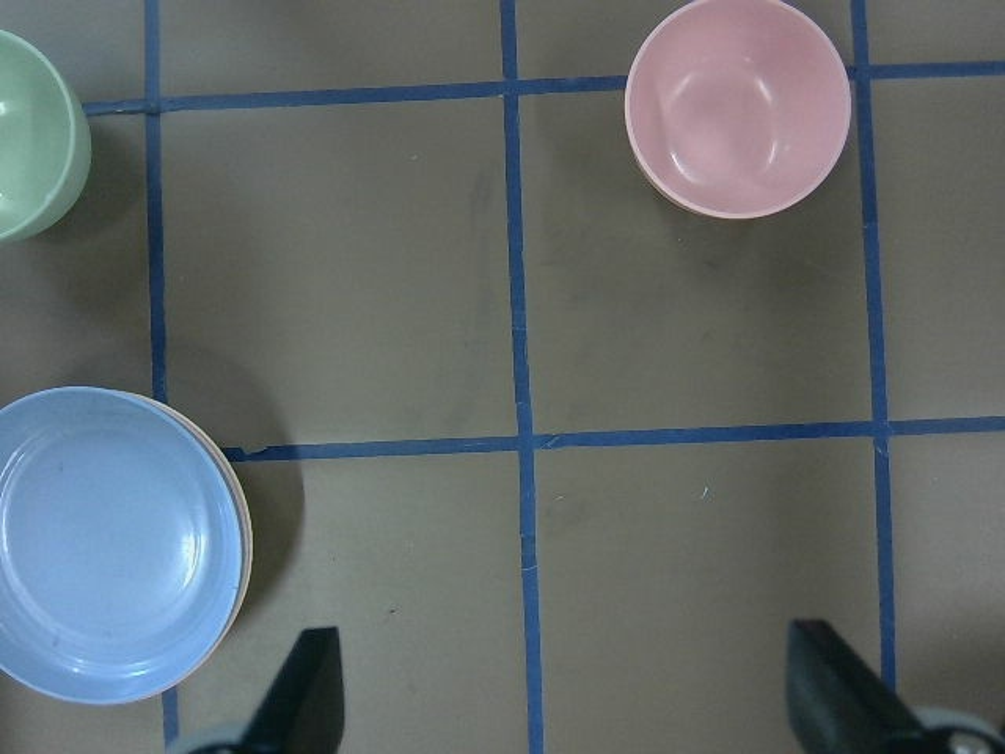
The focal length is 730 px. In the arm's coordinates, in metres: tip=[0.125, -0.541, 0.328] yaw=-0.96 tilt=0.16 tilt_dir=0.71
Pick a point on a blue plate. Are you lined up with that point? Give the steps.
Blue plate: pixel (127, 545)
Spot straight below the gripper: (535, 494)
Gap right in the image ~ -0.274 m
Gap up in the image ~ -0.028 m
Image right, in the arm's axes = (cos(yaw), sin(yaw)) = (cos(-0.96), sin(-0.96)) = (0.574, -0.819)
Image up, in the arm's axes = (-sin(yaw), cos(yaw)) = (0.819, 0.574)
Move = gap right * image right + gap up * image up = -0.274 * (0.574, -0.819) + (-0.028) * (0.819, 0.574) = (-0.180, 0.208) m
New position = tip + move = (0.125, -0.541) + (-0.180, 0.208) = (-0.055, -0.333) m
Length of the move = sqrt((-0.180)**2 + 0.208**2) = 0.275 m
Lined up (within 0.02 m)? 0.275 >= 0.02, so no
